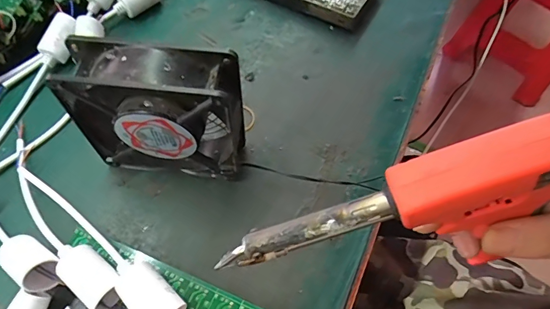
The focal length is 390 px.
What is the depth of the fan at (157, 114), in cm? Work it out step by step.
Edges: (46, 85), (242, 105)
Real span ≈ 15.2 cm
Apparent span = √((242 − 46)² + (105 − 85)²) = 197 px
Depth = focal length × real span ÷ apparent span = 390 × 15.2 ÷ 197 = 30.1 cm
